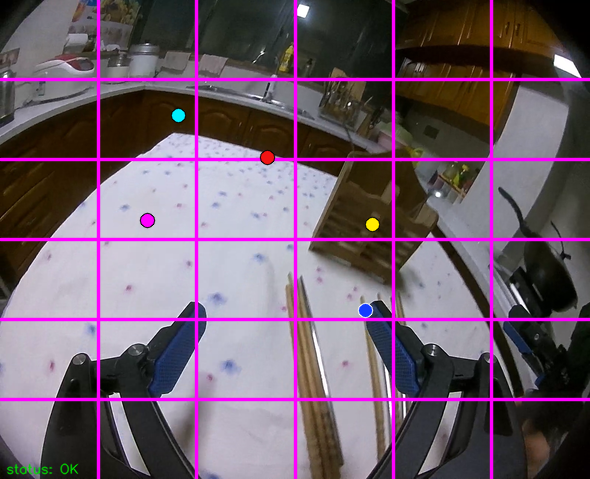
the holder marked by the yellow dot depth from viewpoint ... 0.286 meters
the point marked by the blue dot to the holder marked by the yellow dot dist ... 0.113 meters
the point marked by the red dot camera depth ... 0.568 meters
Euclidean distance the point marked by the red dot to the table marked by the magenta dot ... 0.390 meters
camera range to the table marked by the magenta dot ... 0.257 meters
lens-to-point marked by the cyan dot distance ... 1.078 meters
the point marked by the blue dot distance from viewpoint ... 0.271 meters
